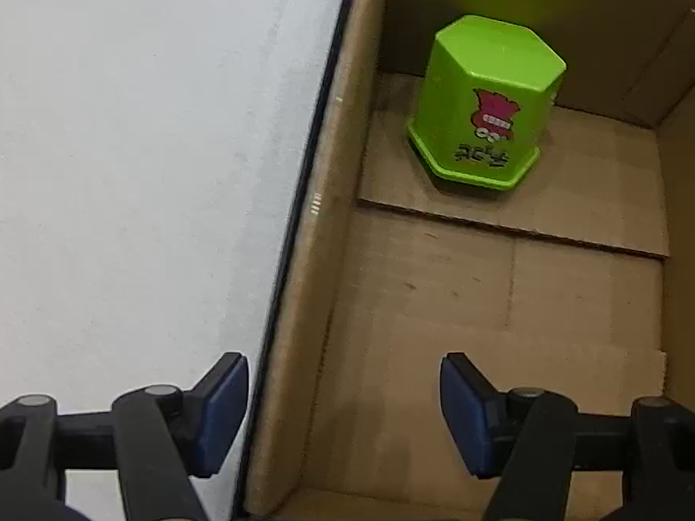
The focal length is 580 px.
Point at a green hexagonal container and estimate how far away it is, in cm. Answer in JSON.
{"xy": [492, 79], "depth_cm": 18.4}
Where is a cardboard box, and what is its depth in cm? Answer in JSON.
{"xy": [592, 283], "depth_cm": 21.8}
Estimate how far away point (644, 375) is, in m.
0.20
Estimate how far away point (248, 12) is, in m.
0.27
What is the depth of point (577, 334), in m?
0.21
